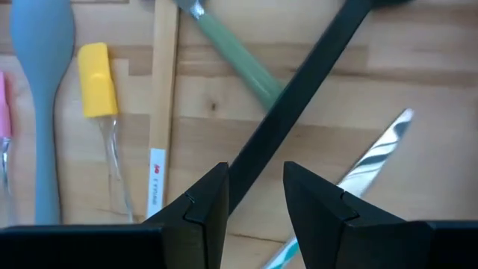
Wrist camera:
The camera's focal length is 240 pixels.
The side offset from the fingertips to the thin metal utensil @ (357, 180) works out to 7.8 centimeters right.
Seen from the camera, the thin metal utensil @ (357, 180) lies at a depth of 17.8 centimeters.
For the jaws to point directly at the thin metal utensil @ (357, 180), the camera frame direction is down.
